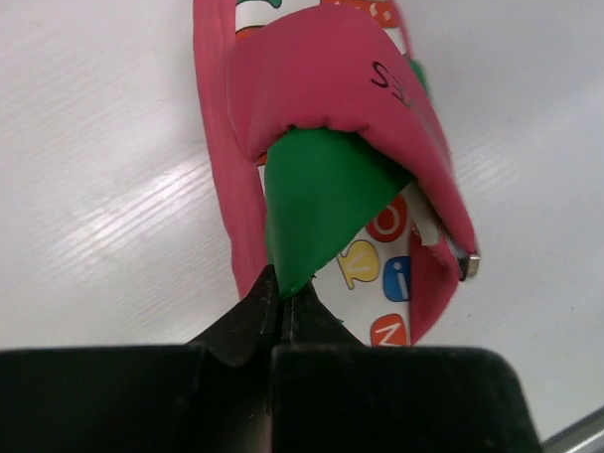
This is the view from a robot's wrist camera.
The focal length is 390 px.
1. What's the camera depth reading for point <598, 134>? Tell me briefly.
23.1 cm.
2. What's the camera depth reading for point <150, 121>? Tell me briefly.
20.8 cm.
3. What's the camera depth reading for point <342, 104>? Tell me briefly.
11.7 cm.
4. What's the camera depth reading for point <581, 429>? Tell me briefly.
26.2 cm.
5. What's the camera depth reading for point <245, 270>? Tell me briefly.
21.9 cm.
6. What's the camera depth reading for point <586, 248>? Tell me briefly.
24.2 cm.
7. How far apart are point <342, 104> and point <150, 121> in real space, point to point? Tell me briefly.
Straight line: 13.2 cm.
